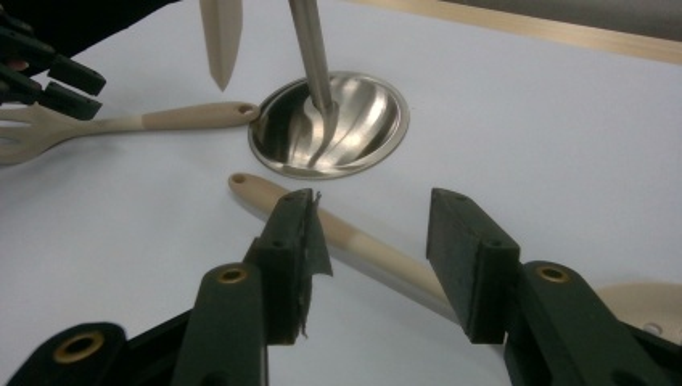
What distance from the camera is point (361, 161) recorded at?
284 mm

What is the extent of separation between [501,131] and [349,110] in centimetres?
13.1

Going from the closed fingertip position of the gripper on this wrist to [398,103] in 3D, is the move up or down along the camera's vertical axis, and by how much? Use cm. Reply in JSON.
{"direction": "up", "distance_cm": 8.8}

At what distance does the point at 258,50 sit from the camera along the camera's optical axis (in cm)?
42.1

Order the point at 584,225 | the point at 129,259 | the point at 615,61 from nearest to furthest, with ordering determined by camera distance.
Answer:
the point at 584,225 → the point at 129,259 → the point at 615,61

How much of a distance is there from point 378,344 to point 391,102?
0.688ft

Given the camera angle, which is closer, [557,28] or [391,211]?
[391,211]

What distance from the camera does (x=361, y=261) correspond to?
234 millimetres

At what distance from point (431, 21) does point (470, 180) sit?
24.5cm

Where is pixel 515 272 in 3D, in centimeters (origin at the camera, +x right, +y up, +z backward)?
(3.6, -1.6, -7.2)

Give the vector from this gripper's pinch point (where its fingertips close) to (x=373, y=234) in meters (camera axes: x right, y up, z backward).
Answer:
(0.015, -0.022, -0.133)

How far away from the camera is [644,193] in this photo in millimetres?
238

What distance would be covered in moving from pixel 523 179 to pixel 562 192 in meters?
0.026

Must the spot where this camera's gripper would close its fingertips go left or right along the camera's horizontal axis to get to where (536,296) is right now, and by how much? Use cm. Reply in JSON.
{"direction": "right", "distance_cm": 2.7}

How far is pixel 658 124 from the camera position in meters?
0.275

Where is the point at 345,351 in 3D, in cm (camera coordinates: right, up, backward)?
(0.3, -9.1, -20.0)

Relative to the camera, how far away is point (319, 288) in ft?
0.741

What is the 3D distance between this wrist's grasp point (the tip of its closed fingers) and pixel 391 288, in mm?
122

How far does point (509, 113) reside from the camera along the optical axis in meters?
0.304

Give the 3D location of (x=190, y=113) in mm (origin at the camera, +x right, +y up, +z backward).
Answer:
(-148, 78, -343)

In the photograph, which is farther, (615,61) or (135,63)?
(135,63)

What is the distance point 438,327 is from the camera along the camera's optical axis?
0.202m

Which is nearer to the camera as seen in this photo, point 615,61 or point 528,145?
point 528,145

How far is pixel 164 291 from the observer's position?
0.782ft

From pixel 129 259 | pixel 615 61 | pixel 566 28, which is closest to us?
pixel 129 259

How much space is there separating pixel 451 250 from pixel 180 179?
0.901 feet

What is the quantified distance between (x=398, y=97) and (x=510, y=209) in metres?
0.144
